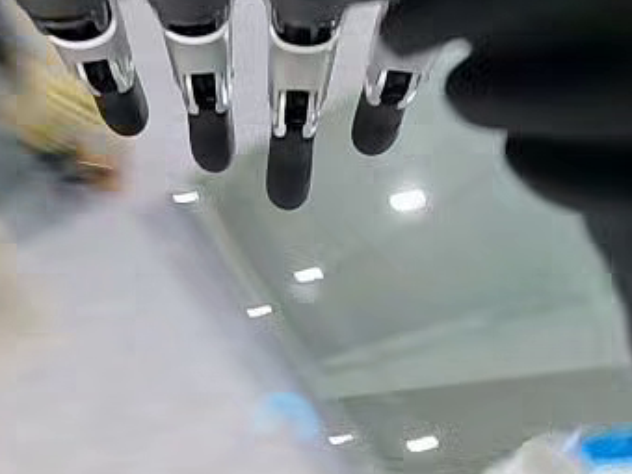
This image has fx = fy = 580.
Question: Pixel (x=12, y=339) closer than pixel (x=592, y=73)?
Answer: no

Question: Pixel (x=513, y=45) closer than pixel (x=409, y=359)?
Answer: yes

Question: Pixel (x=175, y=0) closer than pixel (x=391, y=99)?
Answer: yes

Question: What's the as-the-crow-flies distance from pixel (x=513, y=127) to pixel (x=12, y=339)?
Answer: roughly 18.0 centimetres

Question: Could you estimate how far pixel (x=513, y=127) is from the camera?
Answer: roughly 9.8 centimetres

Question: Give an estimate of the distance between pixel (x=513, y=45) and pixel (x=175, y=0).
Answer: roughly 4.9 centimetres

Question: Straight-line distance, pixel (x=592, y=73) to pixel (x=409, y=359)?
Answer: roughly 52.9 centimetres

